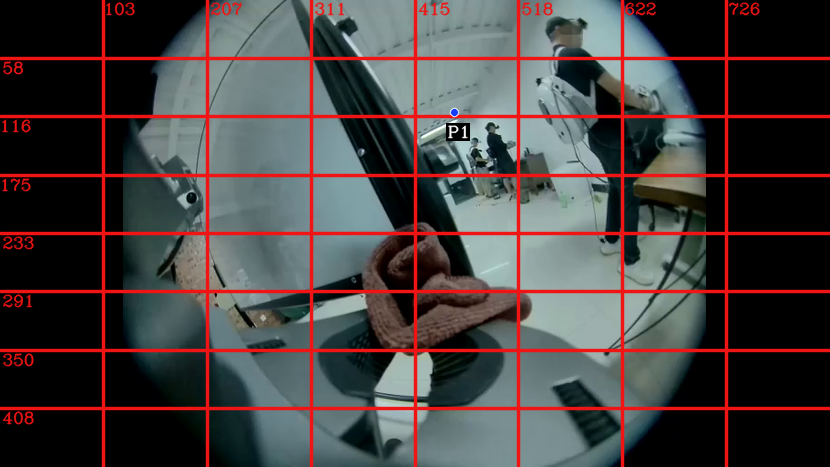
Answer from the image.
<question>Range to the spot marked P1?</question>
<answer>approximately 3.34m</answer>
